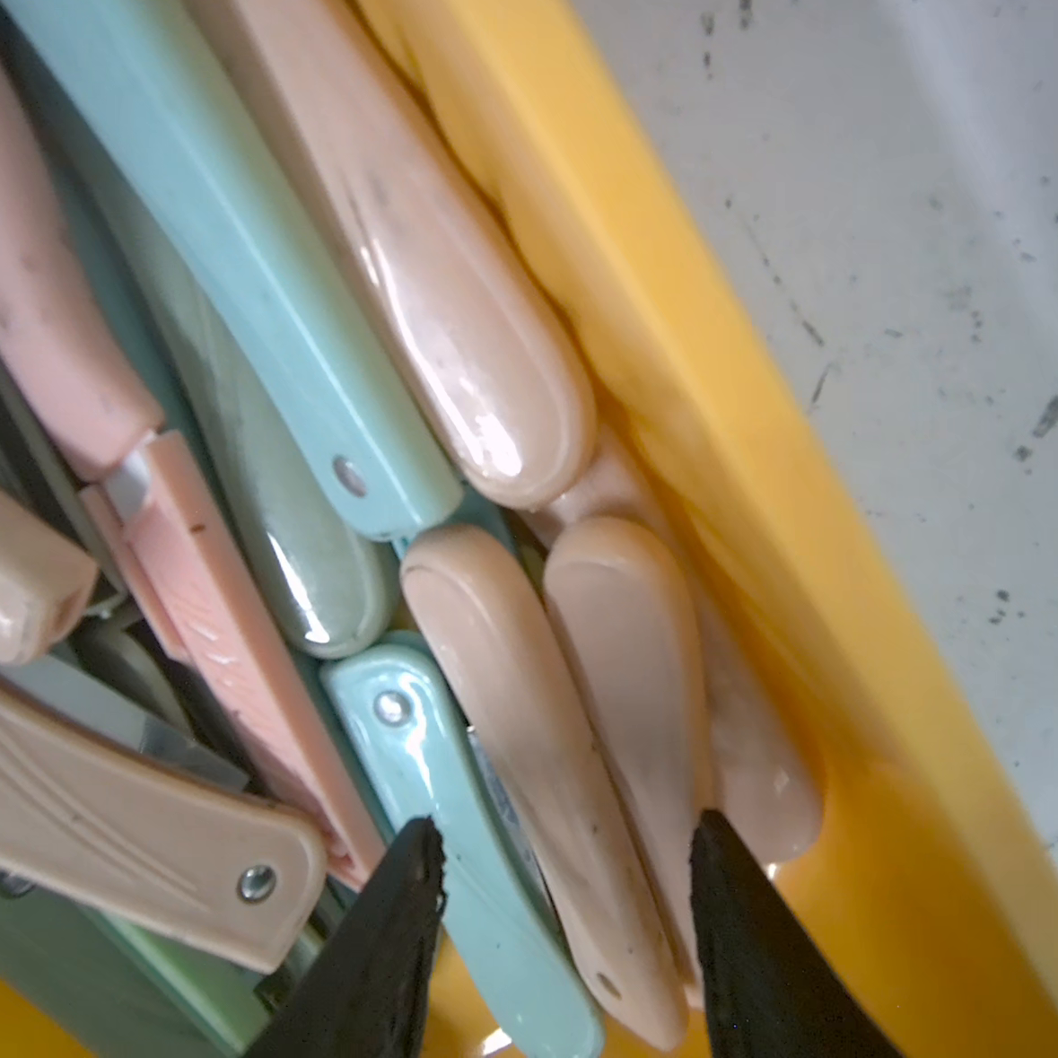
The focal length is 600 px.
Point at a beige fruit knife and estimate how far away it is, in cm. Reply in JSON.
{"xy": [478, 611], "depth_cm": 9.1}
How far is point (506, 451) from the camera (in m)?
0.083
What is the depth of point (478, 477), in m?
0.086
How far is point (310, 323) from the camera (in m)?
0.076
